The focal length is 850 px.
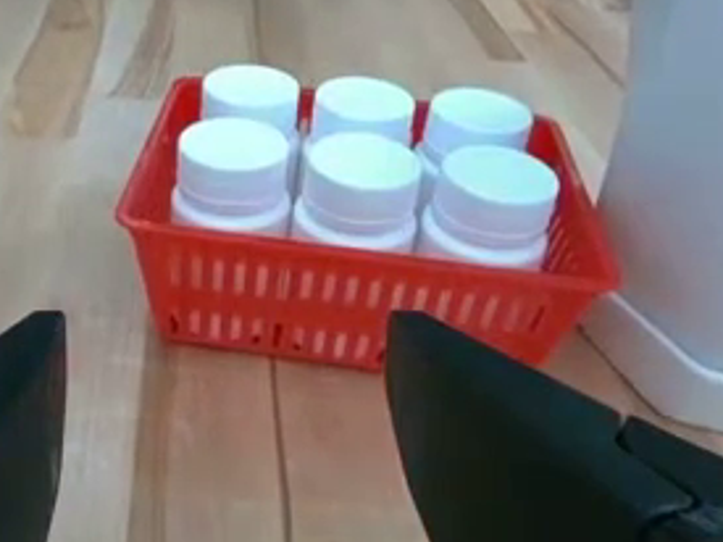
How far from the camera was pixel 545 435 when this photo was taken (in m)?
0.080

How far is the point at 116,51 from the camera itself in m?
0.493

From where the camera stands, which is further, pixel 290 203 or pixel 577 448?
pixel 290 203

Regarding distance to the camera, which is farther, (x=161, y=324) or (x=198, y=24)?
(x=198, y=24)

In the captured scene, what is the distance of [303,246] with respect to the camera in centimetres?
25.9

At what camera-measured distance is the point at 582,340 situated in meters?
0.334

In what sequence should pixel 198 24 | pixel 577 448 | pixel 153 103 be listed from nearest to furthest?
pixel 577 448, pixel 153 103, pixel 198 24

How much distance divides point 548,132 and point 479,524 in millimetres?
240

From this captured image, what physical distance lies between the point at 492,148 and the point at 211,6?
0.350 meters

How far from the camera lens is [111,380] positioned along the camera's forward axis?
278mm

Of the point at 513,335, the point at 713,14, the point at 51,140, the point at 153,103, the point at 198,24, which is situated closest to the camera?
the point at 713,14

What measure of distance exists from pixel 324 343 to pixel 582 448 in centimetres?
21.7

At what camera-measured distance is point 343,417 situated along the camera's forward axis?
0.942 ft

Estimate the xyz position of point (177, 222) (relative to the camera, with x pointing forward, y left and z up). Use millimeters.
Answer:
(270, 59, 16)

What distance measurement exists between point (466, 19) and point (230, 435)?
0.417 metres

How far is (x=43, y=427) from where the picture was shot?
85 mm

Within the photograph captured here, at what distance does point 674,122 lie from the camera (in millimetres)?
278

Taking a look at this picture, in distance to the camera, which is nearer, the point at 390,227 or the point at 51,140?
the point at 390,227

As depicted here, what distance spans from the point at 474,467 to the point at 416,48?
1.615ft

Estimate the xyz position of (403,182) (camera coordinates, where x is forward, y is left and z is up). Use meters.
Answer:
(0.261, -0.011, 0.026)

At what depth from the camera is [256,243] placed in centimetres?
25.7

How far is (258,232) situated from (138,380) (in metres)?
0.066

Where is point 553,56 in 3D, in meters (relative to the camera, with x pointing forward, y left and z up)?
(0.571, -0.117, 0.136)
